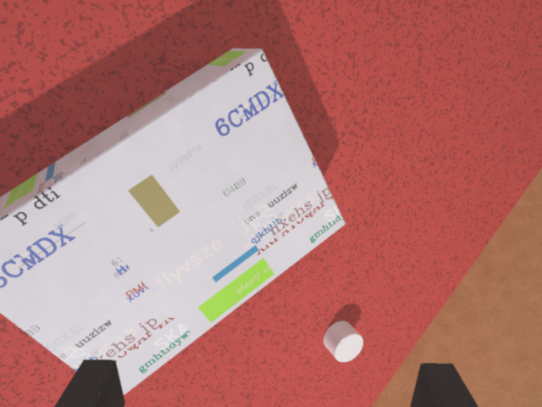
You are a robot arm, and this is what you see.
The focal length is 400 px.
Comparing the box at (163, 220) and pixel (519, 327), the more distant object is pixel (519, 327).
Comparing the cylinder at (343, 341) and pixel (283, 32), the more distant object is the cylinder at (343, 341).
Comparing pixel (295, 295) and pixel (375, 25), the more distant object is pixel (295, 295).
